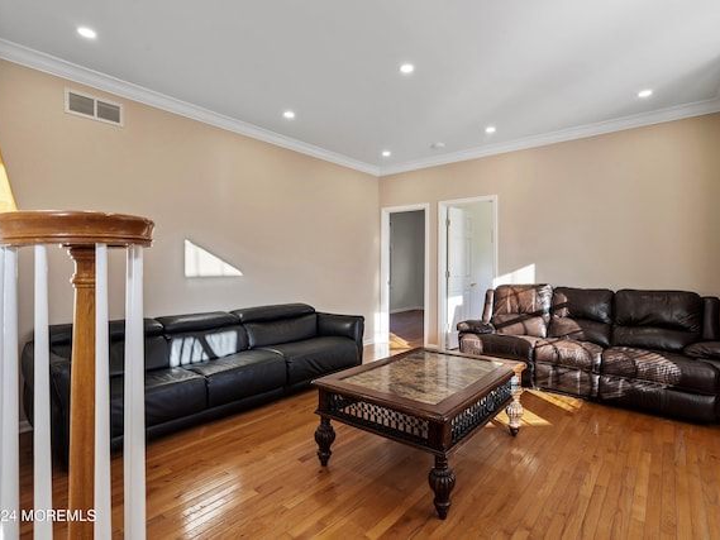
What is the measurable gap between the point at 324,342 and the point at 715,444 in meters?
3.23

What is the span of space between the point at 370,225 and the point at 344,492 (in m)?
4.28

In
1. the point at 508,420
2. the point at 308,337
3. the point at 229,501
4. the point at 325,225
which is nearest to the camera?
the point at 229,501

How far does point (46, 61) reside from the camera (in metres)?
2.94

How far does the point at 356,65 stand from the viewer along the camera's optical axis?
9.71 ft

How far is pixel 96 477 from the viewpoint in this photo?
66cm

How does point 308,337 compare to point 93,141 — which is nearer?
point 93,141

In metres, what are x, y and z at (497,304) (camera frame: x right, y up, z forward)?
(1.66, -0.41, 4.45)

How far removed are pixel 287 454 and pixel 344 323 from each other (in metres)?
1.85

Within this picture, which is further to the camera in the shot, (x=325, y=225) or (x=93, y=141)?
(x=325, y=225)

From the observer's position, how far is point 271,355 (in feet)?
11.3

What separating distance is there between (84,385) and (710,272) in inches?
185

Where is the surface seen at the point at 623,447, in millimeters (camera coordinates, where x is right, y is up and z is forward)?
(1814, -1220, 2517)

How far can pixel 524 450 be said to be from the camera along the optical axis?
2.49 m

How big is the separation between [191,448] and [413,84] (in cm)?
331

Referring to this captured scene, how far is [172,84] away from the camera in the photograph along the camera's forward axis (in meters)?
3.32

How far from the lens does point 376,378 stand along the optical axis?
245cm

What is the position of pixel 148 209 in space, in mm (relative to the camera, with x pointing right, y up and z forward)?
(-1916, 552, 3514)

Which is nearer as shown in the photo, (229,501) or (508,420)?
(229,501)

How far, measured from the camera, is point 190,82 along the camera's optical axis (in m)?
3.30

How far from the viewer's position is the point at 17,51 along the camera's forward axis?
9.21ft

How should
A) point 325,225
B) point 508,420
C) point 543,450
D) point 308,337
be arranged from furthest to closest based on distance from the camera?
1. point 325,225
2. point 308,337
3. point 508,420
4. point 543,450

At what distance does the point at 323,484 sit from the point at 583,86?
370cm
